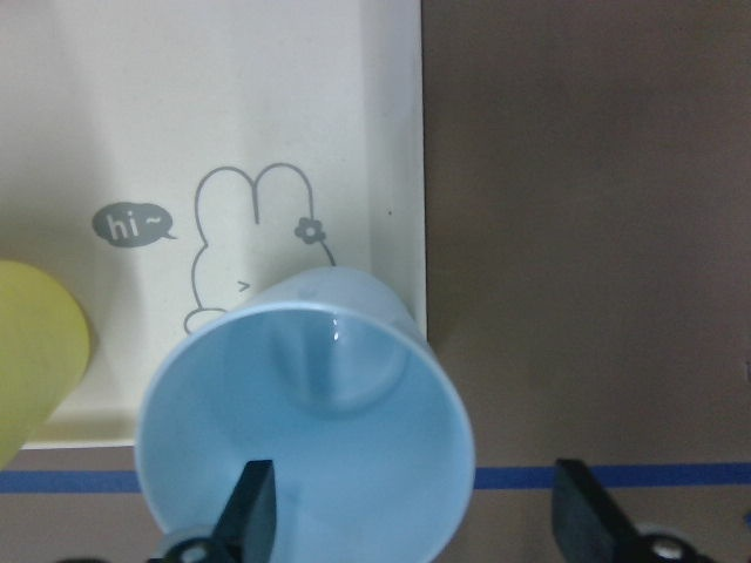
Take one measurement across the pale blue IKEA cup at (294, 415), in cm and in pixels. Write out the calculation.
Real span ~ 7.4 cm
Endpoints: (140, 415), (466, 415)
Span in the image = 466 - 140 = 326 px
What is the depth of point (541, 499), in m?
0.223
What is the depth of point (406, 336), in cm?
14.3
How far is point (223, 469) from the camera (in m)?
0.148
